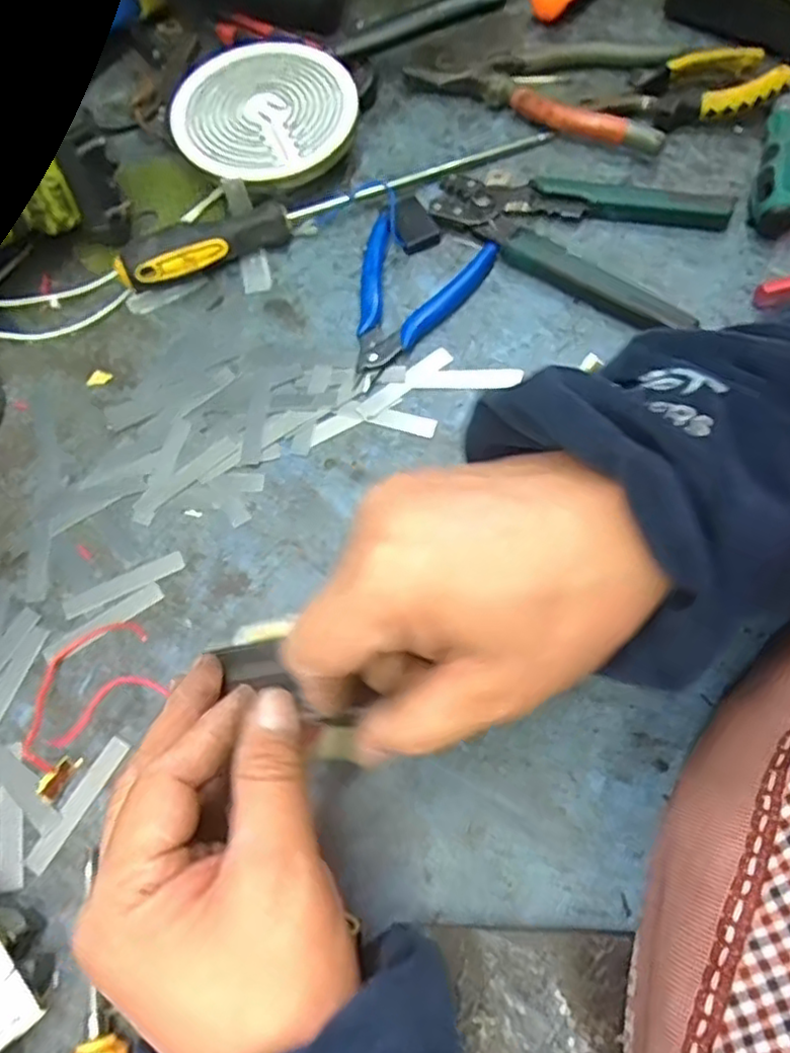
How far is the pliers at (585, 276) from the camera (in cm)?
42.9
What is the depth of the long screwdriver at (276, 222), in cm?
44.3
